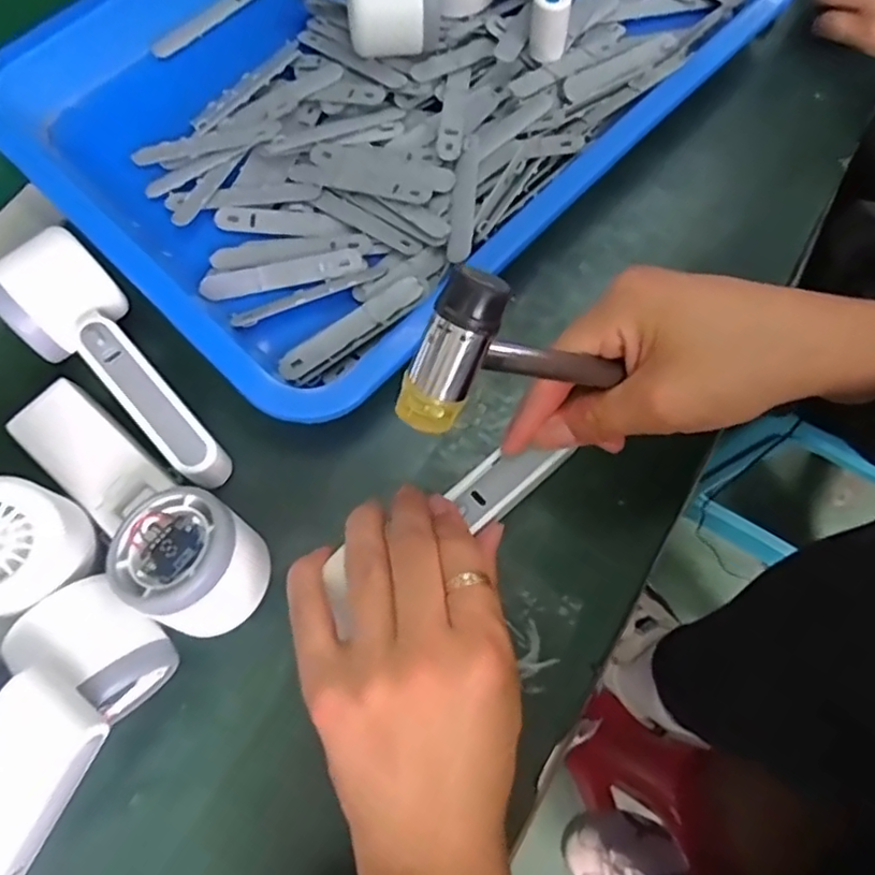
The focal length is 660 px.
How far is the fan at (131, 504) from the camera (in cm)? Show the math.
Edges: (11, 419), (253, 614)
Physical size ≈ 15.4 cm
Size in pixels = sqrt((253 - 11)^2 + (614 - 419)^2) = 311 px
Distance from the camera = focal length * physical size / size in pixels = 660 * 15.4 / 311 = 32.7 cm
